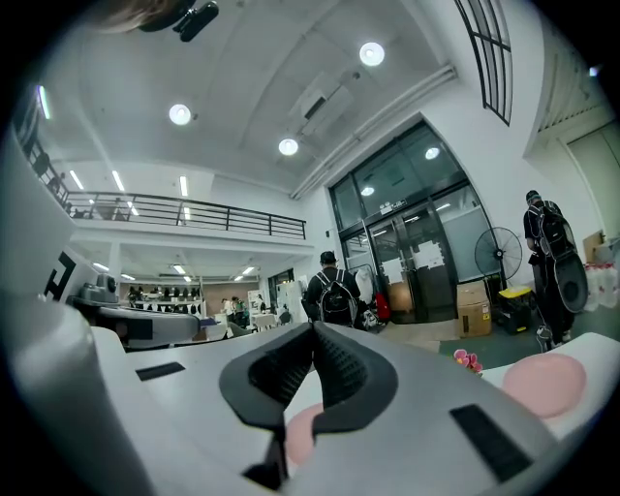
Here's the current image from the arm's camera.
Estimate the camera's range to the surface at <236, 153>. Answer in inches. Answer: Maybe 177.5 in.
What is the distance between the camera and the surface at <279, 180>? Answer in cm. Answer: Estimated at 564.3 cm.
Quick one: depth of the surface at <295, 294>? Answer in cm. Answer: Around 520.6 cm.
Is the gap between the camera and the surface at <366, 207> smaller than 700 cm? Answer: Yes.
